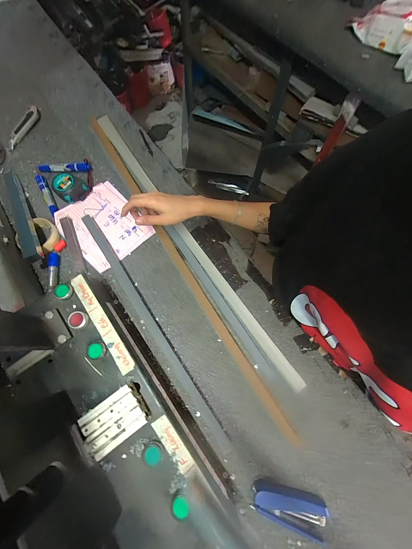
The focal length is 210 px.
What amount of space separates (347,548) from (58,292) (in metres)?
0.61

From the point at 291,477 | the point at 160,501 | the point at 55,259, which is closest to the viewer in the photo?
the point at 160,501

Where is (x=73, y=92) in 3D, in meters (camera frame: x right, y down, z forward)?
(-0.363, -0.491, 0.563)

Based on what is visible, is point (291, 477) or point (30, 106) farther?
point (30, 106)

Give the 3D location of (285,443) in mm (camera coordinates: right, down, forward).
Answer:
(136, 298, 358)

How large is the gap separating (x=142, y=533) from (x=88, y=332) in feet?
0.92

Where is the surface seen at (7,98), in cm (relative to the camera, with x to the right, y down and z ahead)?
(-53.4, -46.6, 54.0)

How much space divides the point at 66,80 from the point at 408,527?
1255 mm

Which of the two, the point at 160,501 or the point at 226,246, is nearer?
the point at 160,501

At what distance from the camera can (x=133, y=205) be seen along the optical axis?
38.3 centimetres

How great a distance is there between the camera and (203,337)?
0.41 m

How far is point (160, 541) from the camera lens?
25.0 cm

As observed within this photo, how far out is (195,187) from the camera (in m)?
1.61

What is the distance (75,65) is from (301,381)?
100.6cm

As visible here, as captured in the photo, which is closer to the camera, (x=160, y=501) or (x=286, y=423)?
(x=160, y=501)

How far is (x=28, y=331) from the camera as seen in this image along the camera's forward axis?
0.896ft

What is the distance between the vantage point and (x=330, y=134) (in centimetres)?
66.8

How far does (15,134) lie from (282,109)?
0.82m

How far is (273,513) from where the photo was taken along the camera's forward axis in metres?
0.31

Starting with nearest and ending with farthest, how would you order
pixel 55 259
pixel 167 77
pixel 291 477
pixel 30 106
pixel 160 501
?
pixel 160 501
pixel 291 477
pixel 55 259
pixel 30 106
pixel 167 77

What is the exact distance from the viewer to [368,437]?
0.36 meters

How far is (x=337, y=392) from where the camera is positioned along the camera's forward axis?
15.24 inches

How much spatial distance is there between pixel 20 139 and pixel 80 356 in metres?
0.60
